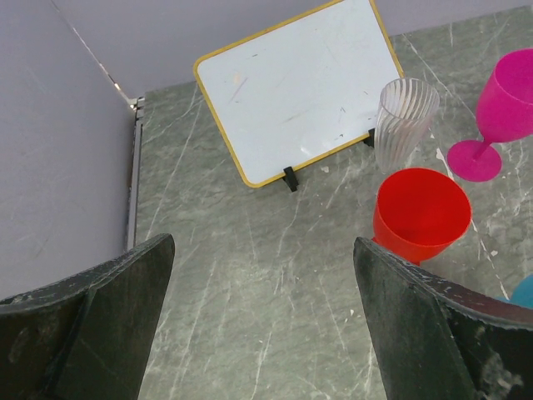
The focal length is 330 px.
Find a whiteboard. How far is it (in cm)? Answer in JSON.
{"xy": [291, 92], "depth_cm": 49.8}
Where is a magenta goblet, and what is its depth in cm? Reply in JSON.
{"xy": [504, 112], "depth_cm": 35.9}
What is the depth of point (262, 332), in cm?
43.4
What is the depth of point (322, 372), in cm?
40.2
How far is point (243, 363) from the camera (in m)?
0.421
